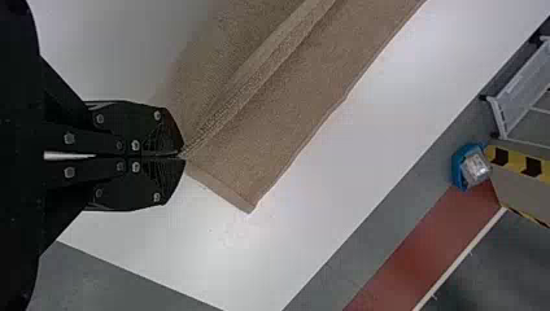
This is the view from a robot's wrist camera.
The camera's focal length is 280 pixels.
### Which has the larger distance to the camera, the spot at x=462, y=232 or the spot at x=371, y=237? Reply in plain English.
The farther one is the spot at x=462, y=232.

### Which has the larger depth value, the spot at x=252, y=16 or the spot at x=449, y=217? Reply in plain English.
The spot at x=449, y=217 is the more distant one.

### Looking at this photo, is the spot at x=496, y=90 or the spot at x=243, y=139 farther from where the picture was taken? Reply in plain English.
Probably the spot at x=496, y=90.

### Distance of the spot at x=428, y=191 from the lens? Report lengths in metres. Reply in plain English.
That's 1.97 m.

### What distance is there between the spot at x=449, y=217 and the spot at x=428, y=191? Report lengths in metres. Reply in plain English.
Around 0.46 m, point to point.

